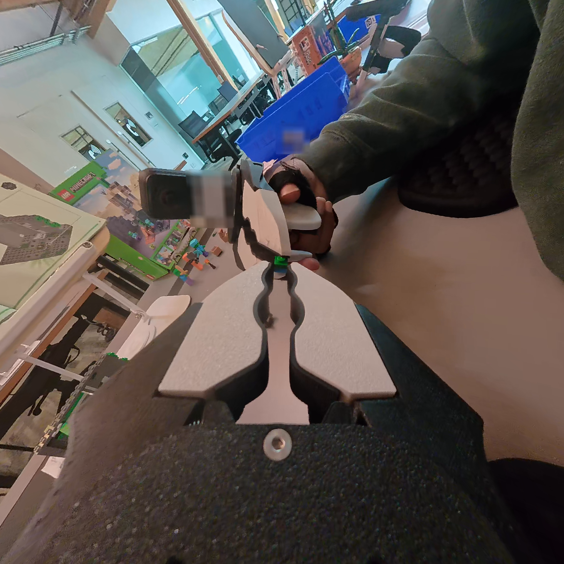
camera depth of point 194,320 (millimeters)	85
camera depth of point 363,86 (millimeters)	626
camera depth of point 68,137 (millimeters)	4030
